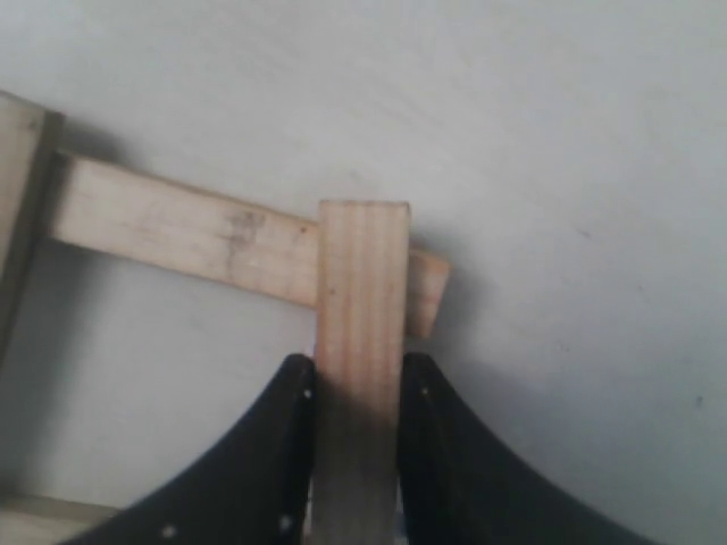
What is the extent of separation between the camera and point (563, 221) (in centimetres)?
13.6

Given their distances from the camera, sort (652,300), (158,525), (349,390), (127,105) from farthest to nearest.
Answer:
(652,300) > (127,105) > (349,390) > (158,525)

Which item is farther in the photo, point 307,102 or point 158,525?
point 307,102

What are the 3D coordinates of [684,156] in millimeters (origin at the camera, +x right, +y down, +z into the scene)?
(77, -22, 136)

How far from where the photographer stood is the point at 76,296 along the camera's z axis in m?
0.129

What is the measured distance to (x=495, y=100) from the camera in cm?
12.9

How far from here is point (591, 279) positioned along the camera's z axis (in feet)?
0.459

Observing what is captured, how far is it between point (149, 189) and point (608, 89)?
4.10 inches

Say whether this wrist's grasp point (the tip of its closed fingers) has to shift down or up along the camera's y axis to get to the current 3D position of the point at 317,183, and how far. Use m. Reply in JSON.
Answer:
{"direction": "up", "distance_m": 0.047}

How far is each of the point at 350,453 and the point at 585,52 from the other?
0.334 feet

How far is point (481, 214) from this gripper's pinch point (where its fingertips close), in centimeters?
5.2

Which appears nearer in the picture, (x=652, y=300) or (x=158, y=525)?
(x=158, y=525)

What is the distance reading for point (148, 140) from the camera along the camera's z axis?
124mm

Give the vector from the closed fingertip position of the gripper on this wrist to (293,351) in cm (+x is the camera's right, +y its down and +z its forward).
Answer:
(-1.6, -0.7, 1.7)

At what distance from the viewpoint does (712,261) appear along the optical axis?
0.464 feet

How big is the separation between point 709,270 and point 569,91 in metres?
0.059

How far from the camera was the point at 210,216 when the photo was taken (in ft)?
0.359

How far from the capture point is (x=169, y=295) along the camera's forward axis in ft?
0.432

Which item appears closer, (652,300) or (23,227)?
(23,227)

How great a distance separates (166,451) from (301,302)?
60 mm

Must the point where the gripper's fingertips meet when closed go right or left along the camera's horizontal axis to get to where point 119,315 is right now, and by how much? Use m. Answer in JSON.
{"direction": "left", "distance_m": 0.056}

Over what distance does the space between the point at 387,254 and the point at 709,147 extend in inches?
3.57

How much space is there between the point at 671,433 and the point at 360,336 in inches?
3.99

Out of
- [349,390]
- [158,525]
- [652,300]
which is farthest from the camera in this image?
[652,300]

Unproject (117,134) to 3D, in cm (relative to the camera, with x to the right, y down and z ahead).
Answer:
(-5.3, -2.5, 12.3)

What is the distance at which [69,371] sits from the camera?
0.132 m

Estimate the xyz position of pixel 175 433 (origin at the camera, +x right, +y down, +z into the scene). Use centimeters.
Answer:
(-4.6, 4.5, 13.8)
